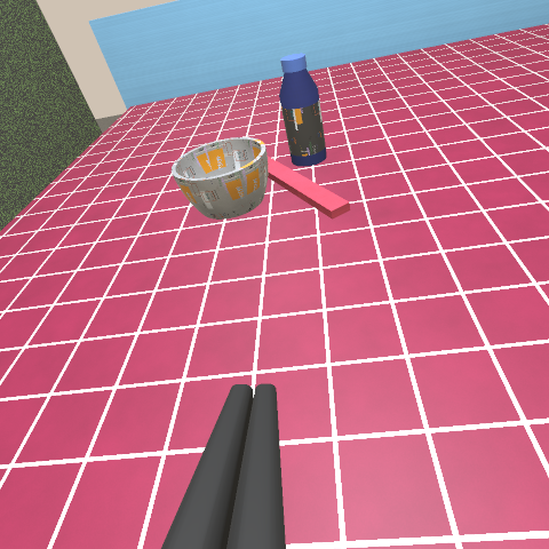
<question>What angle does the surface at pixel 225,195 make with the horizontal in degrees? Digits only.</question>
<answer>79</answer>
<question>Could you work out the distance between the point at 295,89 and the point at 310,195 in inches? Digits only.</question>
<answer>5.3</answer>
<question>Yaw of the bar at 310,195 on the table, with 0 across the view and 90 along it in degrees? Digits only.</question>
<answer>61</answer>
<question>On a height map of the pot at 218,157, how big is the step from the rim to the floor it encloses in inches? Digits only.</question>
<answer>2.1</answer>
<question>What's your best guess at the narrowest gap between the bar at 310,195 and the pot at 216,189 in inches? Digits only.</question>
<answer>0.6</answer>
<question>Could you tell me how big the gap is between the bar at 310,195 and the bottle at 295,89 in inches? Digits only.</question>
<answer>0.8</answer>
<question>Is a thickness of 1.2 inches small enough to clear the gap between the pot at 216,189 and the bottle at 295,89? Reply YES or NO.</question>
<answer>YES</answer>
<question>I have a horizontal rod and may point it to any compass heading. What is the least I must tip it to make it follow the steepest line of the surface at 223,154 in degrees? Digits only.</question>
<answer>82</answer>
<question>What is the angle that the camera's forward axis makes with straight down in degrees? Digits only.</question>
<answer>51</answer>
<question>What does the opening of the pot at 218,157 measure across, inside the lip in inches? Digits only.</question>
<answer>4.0</answer>
